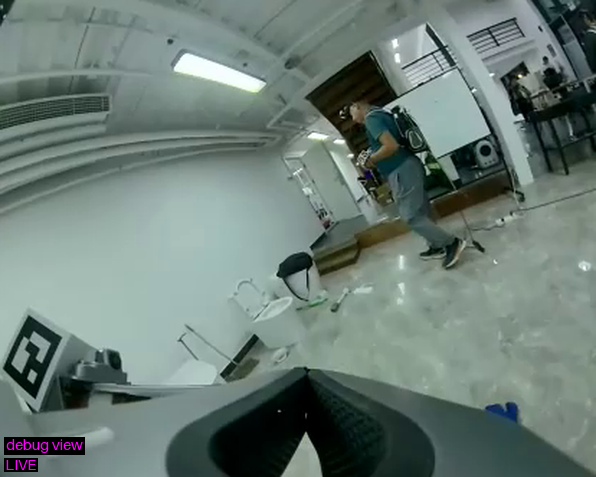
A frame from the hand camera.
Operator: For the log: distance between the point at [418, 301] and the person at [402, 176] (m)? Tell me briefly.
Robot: Somewhere around 1.03 metres.
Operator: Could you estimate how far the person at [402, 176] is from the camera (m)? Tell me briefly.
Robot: Roughly 1.68 metres.
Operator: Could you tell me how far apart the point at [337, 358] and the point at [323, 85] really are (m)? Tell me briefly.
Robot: Straight line: 3.89 metres.
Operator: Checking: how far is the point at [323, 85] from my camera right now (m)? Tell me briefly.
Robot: The point at [323, 85] sits about 3.27 metres away.
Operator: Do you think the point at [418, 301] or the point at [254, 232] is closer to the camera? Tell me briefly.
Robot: The point at [418, 301] is in front.
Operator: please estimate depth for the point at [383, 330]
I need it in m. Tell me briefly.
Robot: Somewhere near 1.47 metres.
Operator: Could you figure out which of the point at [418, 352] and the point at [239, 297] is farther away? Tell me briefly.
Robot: My answer is the point at [239, 297].
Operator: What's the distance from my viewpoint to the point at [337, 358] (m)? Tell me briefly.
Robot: Approximately 1.47 metres.
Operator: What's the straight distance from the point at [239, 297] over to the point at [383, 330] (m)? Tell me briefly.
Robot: Estimated: 1.37 metres.
